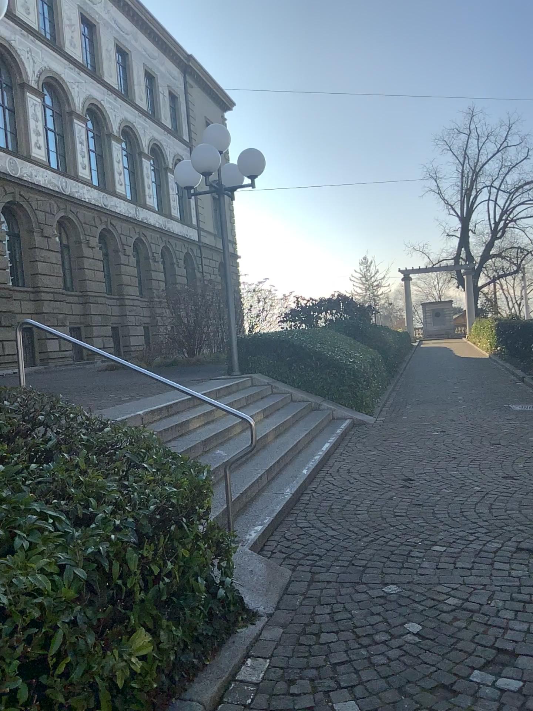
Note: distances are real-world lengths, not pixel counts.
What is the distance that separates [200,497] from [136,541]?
61 centimetres

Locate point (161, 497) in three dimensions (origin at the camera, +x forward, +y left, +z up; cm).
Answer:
(278, 49, -70)

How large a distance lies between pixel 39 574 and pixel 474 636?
6.92ft

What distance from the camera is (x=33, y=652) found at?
1833 mm

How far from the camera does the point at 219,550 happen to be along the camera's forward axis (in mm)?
3170

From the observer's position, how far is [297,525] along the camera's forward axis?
4648 millimetres

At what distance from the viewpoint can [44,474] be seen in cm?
254

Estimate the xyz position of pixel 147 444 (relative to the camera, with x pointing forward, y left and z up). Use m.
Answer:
(3.32, 0.67, -0.54)

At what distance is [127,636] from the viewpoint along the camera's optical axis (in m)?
2.30

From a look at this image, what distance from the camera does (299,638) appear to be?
3021 millimetres

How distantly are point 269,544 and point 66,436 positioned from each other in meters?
1.93

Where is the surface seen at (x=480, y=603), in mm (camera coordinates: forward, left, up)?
(3225, -1176, -1394)

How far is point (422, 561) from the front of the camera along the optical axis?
384 cm

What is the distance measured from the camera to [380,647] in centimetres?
288

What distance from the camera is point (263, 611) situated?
3318mm
